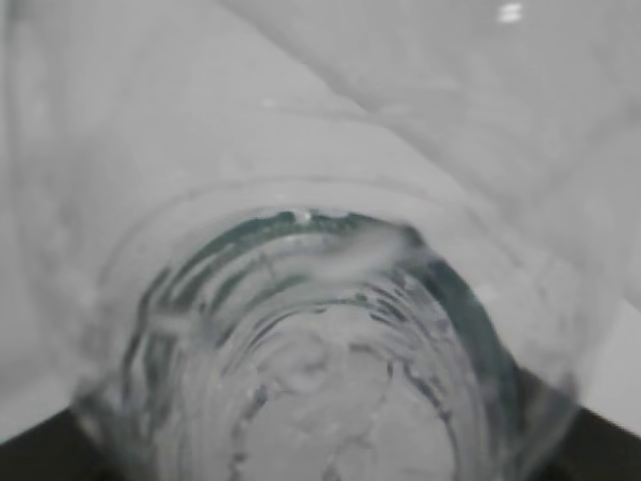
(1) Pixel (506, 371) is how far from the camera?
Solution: 0.088 metres.
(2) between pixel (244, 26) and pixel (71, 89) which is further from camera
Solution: Pixel (244, 26).
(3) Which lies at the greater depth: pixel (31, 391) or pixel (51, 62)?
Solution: Pixel (51, 62).
